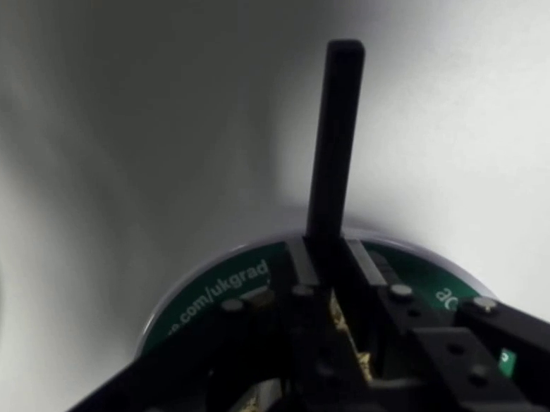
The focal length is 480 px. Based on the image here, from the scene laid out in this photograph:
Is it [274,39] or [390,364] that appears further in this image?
[274,39]

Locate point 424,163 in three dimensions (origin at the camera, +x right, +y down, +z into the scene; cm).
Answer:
(6.4, -1.8, 21.7)

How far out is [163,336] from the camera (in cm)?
19.4

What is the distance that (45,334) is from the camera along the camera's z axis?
0.832 ft

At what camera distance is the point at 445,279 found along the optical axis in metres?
0.181

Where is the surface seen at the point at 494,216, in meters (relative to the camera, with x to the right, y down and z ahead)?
(0.096, 0.005, 0.222)

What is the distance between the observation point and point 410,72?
20.7 centimetres

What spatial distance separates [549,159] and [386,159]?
0.066 meters

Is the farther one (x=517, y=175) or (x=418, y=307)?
(x=517, y=175)

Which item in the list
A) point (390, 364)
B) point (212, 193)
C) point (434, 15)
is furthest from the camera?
point (212, 193)

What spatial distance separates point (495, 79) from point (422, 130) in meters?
0.033

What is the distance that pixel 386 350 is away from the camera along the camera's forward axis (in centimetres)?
11.9

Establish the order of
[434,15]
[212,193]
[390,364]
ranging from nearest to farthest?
[390,364]
[434,15]
[212,193]

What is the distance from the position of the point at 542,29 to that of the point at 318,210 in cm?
11.9

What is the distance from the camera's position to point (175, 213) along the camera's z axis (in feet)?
0.754

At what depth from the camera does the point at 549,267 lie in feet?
0.745

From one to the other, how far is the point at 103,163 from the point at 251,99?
77mm

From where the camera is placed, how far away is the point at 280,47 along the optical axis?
0.677 ft

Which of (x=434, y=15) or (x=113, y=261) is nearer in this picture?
(x=434, y=15)

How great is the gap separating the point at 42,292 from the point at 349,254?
177mm

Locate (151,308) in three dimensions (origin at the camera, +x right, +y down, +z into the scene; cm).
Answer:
(-6.4, 5.3, 24.5)

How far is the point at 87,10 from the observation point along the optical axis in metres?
0.206

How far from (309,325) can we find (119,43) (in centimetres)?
16.0
